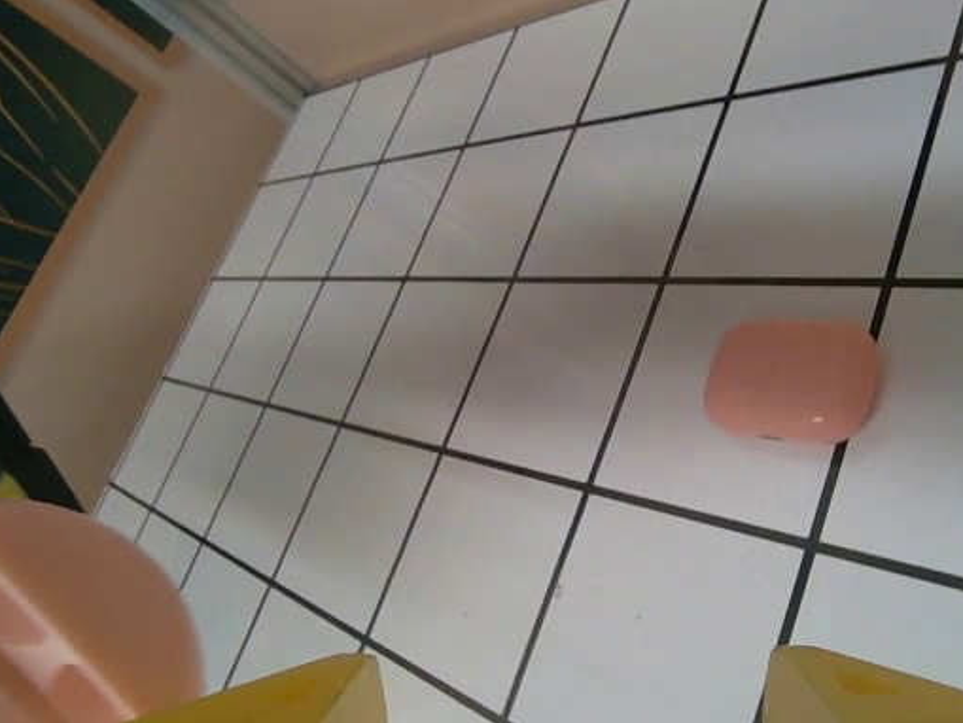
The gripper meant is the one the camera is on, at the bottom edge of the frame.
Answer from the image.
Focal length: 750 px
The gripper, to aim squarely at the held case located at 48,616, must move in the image up.
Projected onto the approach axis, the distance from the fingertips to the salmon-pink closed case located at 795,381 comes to 165mm.
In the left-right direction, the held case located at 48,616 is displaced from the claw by 60mm to the left.
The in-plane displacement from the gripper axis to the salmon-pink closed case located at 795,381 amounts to 78mm to the right and 31mm down.
